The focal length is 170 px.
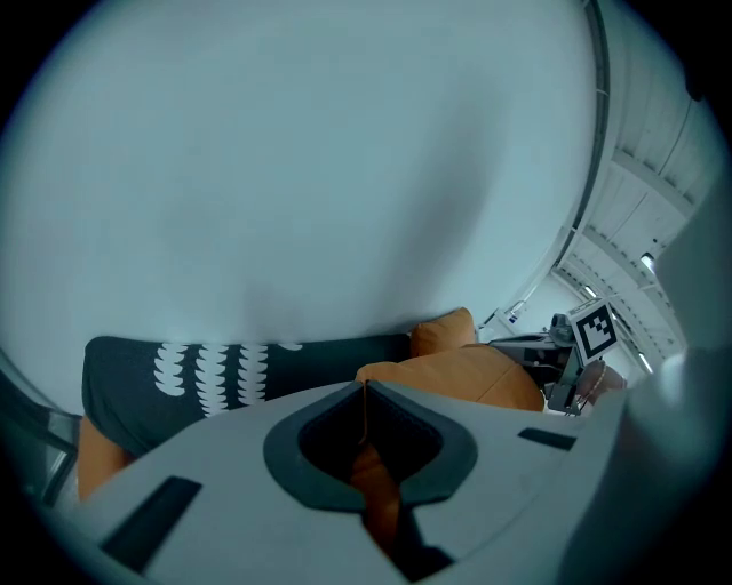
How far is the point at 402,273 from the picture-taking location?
0.350m

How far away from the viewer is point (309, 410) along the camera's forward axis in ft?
0.231

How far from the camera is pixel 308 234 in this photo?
0.691 feet

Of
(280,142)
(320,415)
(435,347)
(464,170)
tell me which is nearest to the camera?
(320,415)

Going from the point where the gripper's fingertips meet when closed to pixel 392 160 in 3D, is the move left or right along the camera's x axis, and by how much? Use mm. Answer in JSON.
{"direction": "right", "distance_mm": 29}

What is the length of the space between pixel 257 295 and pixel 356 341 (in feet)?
0.779

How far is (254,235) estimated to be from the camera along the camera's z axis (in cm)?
17.8

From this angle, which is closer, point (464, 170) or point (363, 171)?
point (363, 171)

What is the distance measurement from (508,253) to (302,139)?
845mm

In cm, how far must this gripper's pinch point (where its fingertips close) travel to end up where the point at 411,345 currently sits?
36.5

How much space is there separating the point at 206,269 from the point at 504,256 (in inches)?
36.78

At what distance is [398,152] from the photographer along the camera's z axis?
7.52 inches

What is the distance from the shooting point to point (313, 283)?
0.861 ft

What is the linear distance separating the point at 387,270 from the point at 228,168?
0.279 m

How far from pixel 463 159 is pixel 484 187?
0.111 meters

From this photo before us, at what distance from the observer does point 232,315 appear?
221 millimetres

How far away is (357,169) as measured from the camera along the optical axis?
0.610ft

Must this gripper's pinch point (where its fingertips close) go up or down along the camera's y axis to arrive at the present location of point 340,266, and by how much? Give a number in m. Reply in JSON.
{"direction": "up", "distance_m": 0.097}

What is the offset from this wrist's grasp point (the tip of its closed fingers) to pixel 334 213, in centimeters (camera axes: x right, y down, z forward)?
(-4.7, -15.9, 9.9)

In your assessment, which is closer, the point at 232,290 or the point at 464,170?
the point at 232,290

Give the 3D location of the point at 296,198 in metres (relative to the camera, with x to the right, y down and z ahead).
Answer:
(-0.078, -0.111, 0.176)

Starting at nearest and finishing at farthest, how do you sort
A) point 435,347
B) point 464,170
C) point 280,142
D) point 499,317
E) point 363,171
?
point 280,142 → point 363,171 → point 464,170 → point 435,347 → point 499,317

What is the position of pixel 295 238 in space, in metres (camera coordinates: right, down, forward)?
(-0.088, -0.072, 0.205)

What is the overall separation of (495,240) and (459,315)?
0.287m

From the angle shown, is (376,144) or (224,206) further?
(376,144)

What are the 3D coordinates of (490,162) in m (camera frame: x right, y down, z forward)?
(0.262, -0.278, 0.265)

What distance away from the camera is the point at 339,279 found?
0.922 feet
